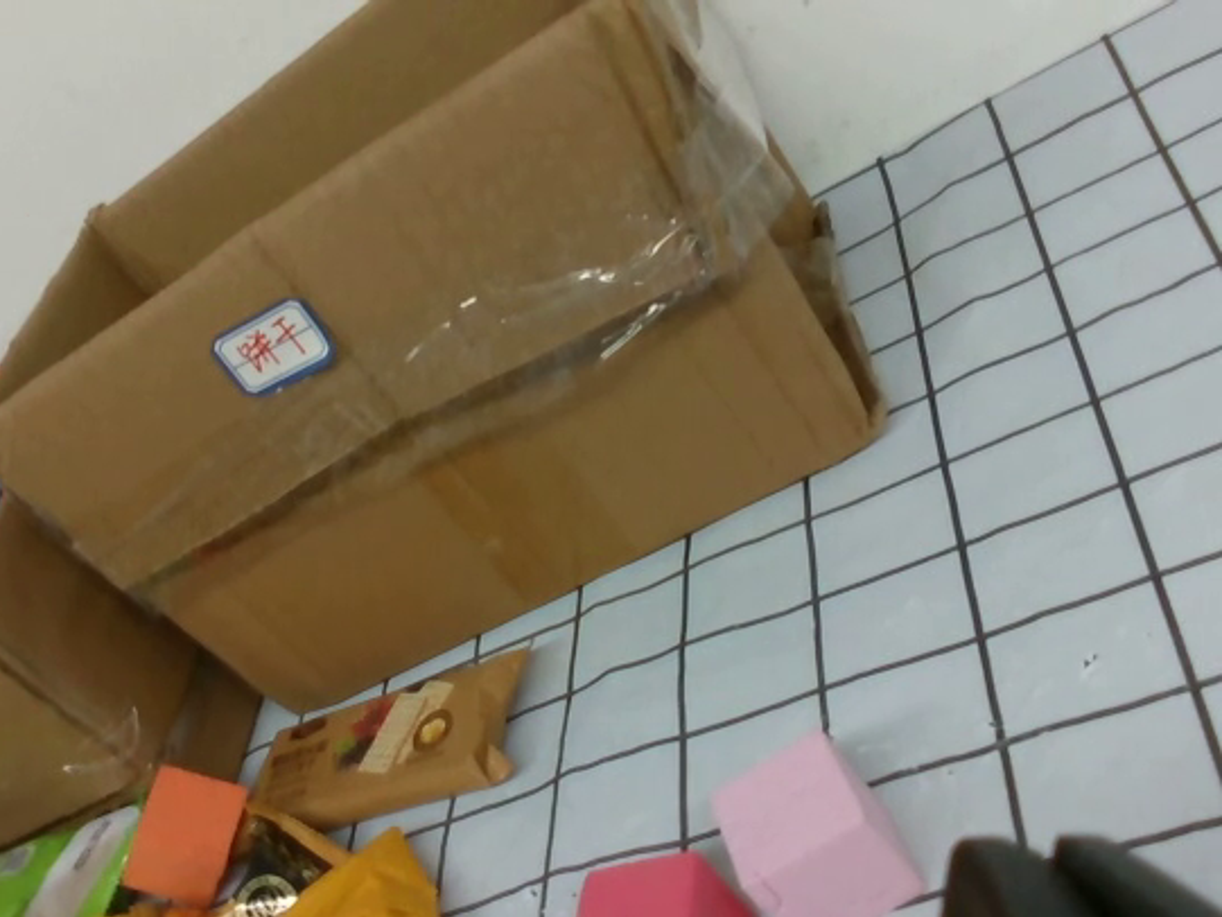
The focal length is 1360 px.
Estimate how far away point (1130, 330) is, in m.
0.443
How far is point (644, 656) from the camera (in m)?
0.480
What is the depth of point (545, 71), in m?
0.386
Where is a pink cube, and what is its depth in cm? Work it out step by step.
Pixel: (812, 841)
Endpoints: (743, 888), (880, 805)
Apparent size = sqrt((880 - 743)^2 + (888 - 805)^2) = 160 px
Physical size: about 4.3 cm
Depth = focal length * physical size / apparent size = 1360 * 4.3 / 160 = 36.5 cm
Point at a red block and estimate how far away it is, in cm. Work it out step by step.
Pixel: (190, 823)
Endpoints: (166, 896), (203, 778)
Apparent size = sqrt((203 - 166)^2 + (896 - 778)^2) = 124 px
Physical size: about 4.6 cm
Depth = focal length * physical size / apparent size = 1360 * 4.6 / 124 = 50.5 cm
